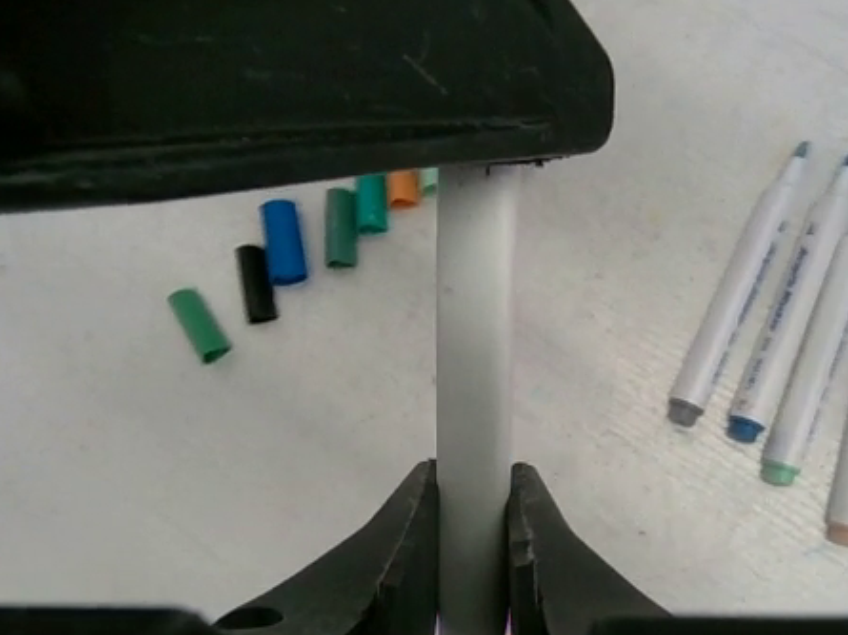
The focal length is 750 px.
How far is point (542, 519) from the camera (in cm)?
11.2
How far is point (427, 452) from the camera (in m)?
0.288
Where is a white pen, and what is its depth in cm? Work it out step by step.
Location: (730, 302)
Edge pixels: (677, 424), (802, 142)
Size in pixels = sqrt((802 - 677)^2 + (424 - 142)^2) = 308 px
True size ≈ 11.3 cm
Depth = focal length * true size / size in pixels = 750 * 11.3 / 308 = 27.5 cm
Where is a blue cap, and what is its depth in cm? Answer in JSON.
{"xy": [744, 428], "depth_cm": 26.5}
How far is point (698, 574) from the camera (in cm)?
26.9
